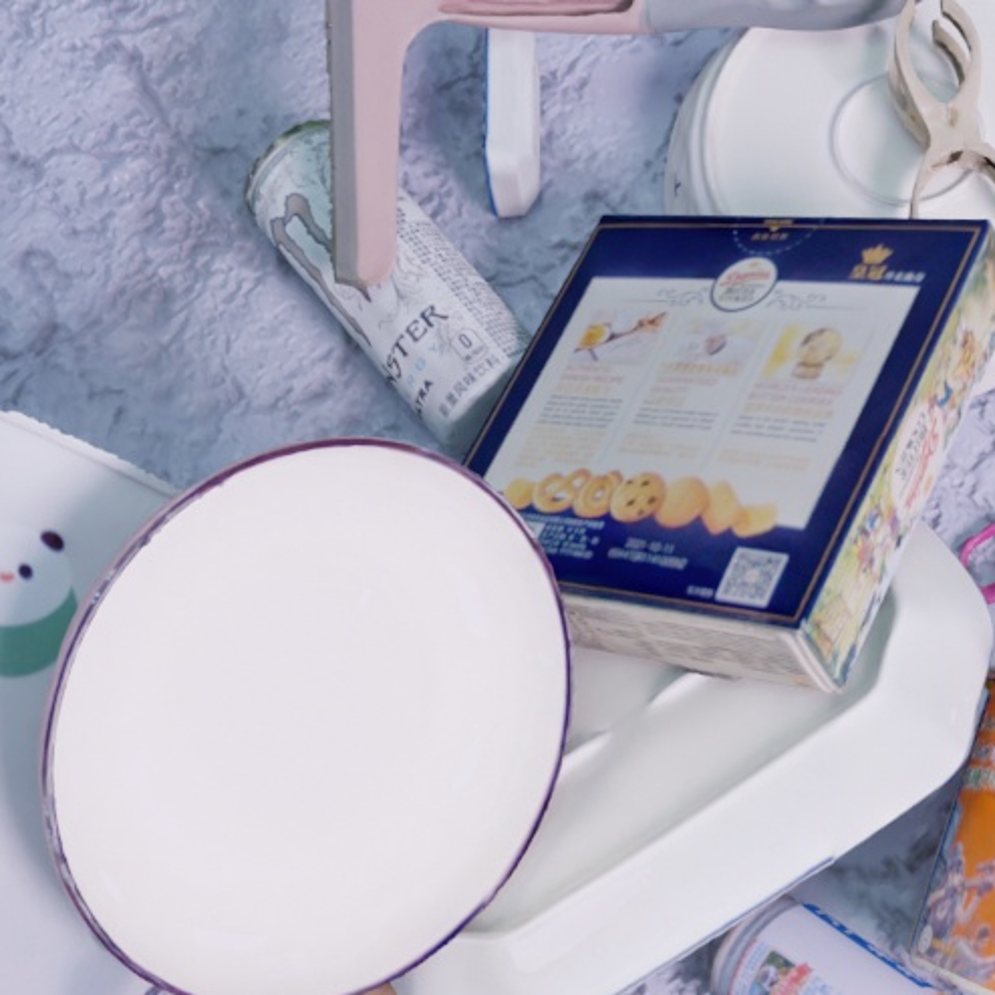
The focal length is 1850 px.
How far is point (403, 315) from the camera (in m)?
0.745
